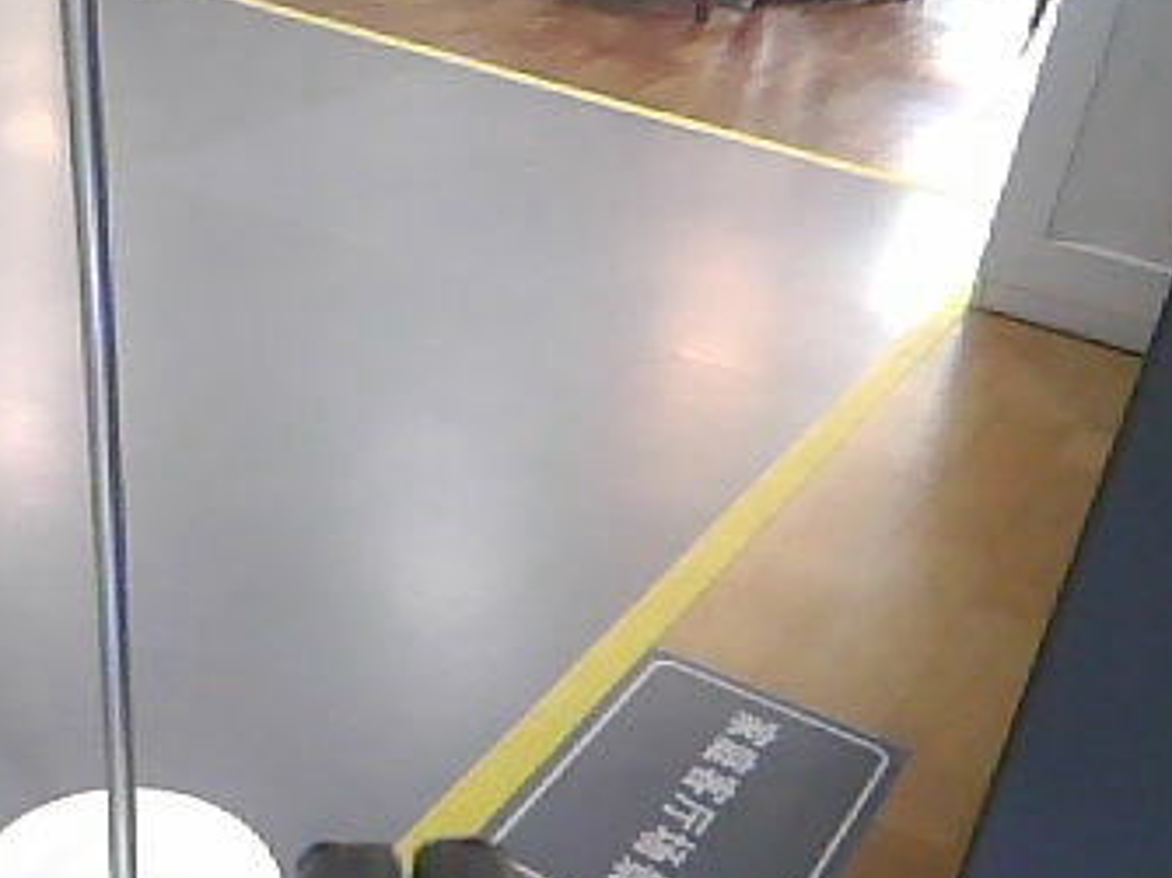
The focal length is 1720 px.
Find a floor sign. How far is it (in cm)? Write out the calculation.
Position in the image: (701, 813)
Edge pixels: (568, 745), (829, 873)
Size in pixels = √((829 − 568)² + (873 − 745)²) = 291 px
Real size ≈ 29.1 cm
Distance from the camera = focal length × real size ÷ size in pixels = 1720 × 29.1 ÷ 291 = 172.0 cm
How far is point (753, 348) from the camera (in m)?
2.743
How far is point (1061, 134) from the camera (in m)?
2.809
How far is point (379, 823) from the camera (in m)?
1.677
